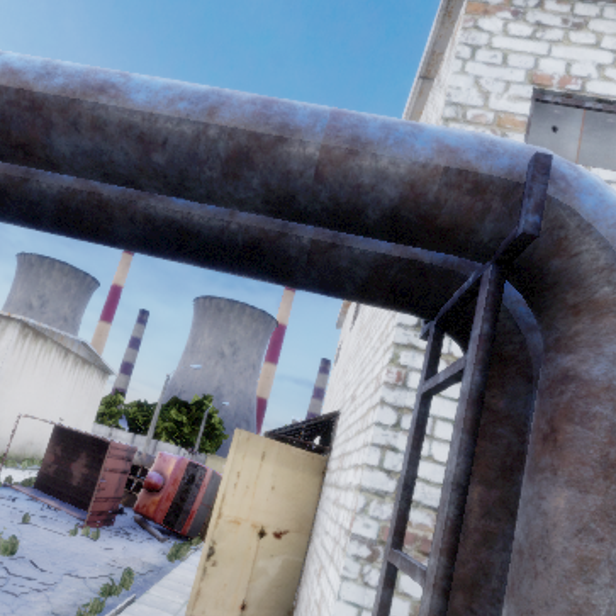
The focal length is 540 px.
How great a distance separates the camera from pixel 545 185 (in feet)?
8.17

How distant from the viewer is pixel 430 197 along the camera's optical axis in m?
2.62

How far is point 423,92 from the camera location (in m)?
10.9

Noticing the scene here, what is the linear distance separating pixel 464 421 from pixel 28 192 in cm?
319

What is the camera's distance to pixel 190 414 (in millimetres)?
64908

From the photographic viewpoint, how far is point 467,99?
807 cm

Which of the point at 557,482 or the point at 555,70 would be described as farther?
the point at 555,70

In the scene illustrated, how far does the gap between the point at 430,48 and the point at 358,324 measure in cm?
657

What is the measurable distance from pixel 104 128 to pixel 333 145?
44.6 inches

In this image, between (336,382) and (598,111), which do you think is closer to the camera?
(598,111)

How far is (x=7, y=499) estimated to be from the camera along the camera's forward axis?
694 inches

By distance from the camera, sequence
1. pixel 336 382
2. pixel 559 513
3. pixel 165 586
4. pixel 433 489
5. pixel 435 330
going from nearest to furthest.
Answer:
pixel 559 513 → pixel 435 330 → pixel 433 489 → pixel 165 586 → pixel 336 382

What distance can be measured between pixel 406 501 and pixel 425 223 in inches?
66.6

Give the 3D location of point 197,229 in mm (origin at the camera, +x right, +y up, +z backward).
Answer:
(-761, 518, -3622)

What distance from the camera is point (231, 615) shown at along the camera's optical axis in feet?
35.1

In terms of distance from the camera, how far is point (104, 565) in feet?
44.7

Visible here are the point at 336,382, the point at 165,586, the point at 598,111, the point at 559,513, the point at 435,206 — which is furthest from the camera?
the point at 336,382

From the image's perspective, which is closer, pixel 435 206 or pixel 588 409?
pixel 588 409

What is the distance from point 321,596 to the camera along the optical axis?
24.4ft

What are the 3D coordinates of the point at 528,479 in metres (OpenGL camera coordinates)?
(0.94, -0.76, -2.48)

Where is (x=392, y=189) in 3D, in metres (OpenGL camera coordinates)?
(0.37, 0.54, -2.63)

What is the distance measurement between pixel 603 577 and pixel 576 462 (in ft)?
1.39

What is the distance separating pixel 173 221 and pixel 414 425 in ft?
6.73
